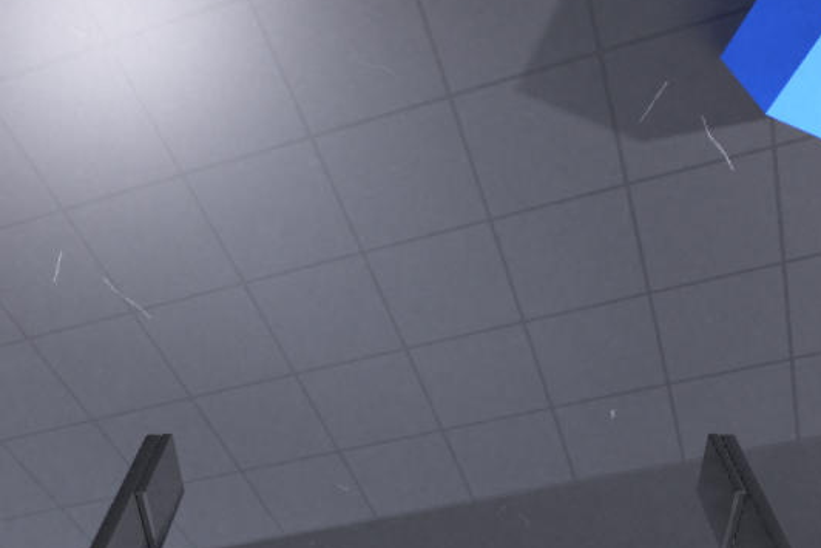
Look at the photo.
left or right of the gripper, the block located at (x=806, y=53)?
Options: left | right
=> right
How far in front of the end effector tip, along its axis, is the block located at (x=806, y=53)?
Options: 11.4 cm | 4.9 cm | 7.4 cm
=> 11.4 cm
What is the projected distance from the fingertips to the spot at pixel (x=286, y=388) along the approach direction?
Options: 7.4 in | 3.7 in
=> 7.4 in
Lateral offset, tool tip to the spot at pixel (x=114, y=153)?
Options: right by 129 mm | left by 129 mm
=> left by 129 mm
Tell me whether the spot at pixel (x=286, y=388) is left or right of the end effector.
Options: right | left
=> left
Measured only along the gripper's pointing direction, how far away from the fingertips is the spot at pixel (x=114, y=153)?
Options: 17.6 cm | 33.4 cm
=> 17.6 cm
